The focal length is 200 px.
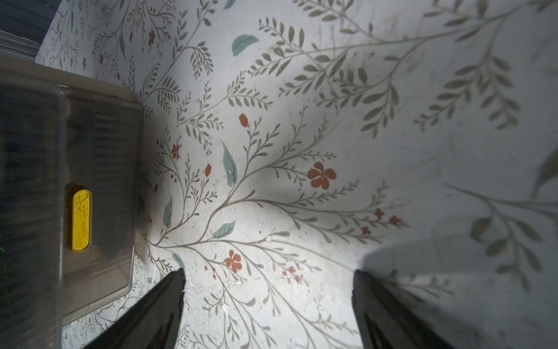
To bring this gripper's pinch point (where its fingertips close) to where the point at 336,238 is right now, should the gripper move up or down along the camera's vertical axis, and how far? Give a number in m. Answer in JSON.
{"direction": "up", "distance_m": 0.017}

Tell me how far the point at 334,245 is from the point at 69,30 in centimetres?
53.9

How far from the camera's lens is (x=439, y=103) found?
7.8 cm

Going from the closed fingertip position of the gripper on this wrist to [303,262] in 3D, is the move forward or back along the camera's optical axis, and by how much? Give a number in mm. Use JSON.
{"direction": "forward", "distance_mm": 19}

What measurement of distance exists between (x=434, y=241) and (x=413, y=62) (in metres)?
0.071

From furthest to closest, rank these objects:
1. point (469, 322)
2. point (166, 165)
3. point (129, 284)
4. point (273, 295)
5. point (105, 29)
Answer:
point (105, 29), point (129, 284), point (166, 165), point (273, 295), point (469, 322)

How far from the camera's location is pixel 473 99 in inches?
2.88

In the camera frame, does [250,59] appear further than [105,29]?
No

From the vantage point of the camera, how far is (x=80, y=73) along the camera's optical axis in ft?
1.063

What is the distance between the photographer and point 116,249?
0.649 feet

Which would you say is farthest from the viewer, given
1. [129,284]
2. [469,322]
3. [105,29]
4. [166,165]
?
[105,29]

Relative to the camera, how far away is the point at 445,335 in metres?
0.080

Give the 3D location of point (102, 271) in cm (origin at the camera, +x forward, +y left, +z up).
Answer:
(18.9, 16.3, -9.1)

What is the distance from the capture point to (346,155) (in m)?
0.099

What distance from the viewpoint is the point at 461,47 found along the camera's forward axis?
74 mm

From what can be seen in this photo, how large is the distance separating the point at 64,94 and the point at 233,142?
116mm

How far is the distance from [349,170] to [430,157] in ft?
0.105

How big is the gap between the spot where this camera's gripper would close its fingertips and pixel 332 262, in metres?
0.035

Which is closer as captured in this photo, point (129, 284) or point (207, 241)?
point (207, 241)

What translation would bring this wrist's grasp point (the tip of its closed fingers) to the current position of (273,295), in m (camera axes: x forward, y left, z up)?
(0.032, -0.002, -0.025)

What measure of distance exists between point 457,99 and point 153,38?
244mm

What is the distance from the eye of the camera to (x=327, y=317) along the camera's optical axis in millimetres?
108

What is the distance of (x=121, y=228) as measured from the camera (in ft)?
0.652

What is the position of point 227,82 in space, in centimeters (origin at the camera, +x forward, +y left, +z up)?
(14.2, 3.1, 6.0)

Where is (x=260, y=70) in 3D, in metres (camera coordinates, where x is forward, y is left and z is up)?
(0.126, 0.006, 0.060)

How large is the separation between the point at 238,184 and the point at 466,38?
13.0cm

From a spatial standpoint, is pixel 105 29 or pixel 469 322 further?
pixel 105 29
